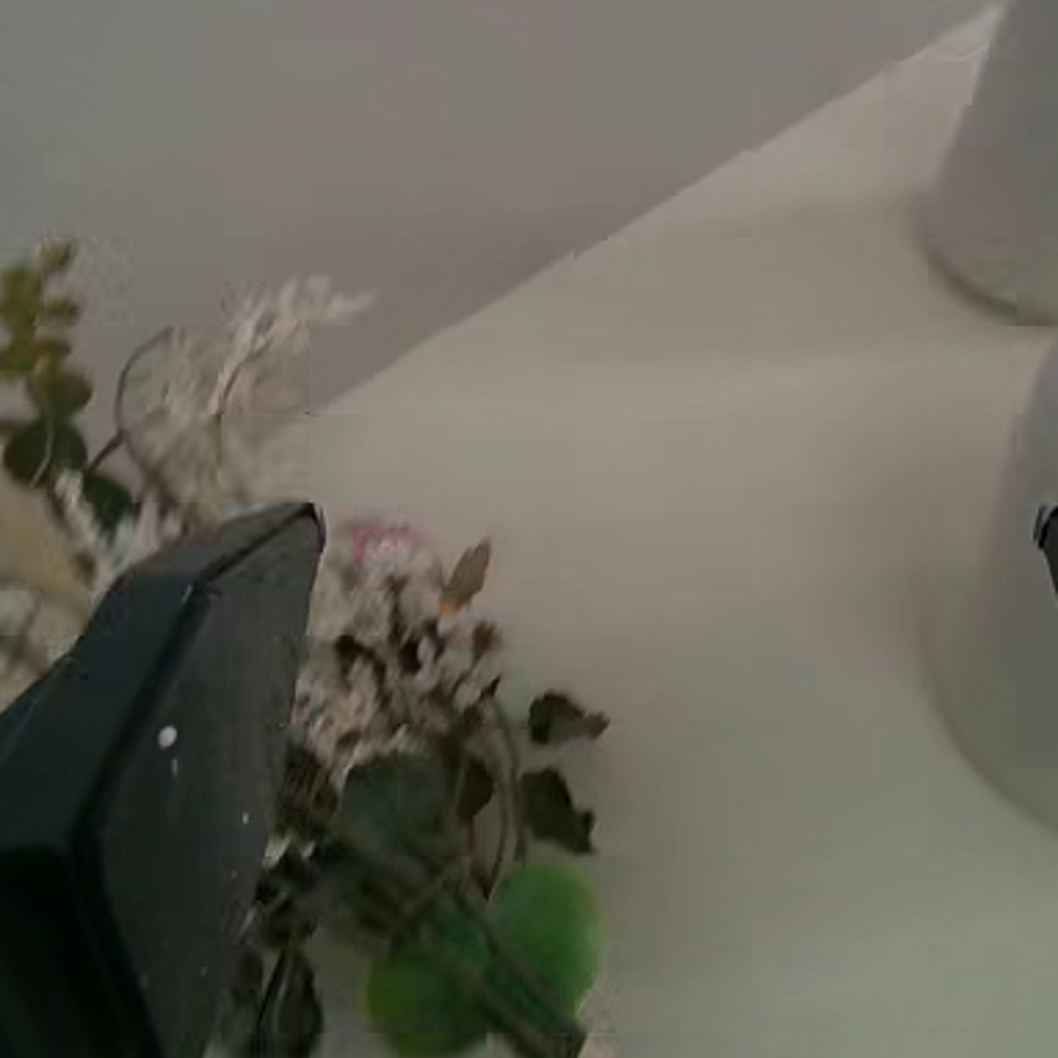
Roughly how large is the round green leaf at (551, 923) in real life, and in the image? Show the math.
True span ≈ 2.5 cm
Endpoints: (509, 874), (596, 974)
Span in pixels = √((596 - 509)² + (974 - 874)²) = 133 px
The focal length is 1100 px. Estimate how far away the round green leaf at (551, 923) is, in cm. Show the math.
Depth = focal length × true span / span in pixels = 1100 × 2.5 / 133 = 20.7 cm
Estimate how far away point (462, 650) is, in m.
0.23
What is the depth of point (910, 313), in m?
0.35
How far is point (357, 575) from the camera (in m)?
0.21
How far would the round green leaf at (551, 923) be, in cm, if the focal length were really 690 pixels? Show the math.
Depth = focal length × true span / span in pixels = 690 × 2.5 / 133 = 13.0 cm
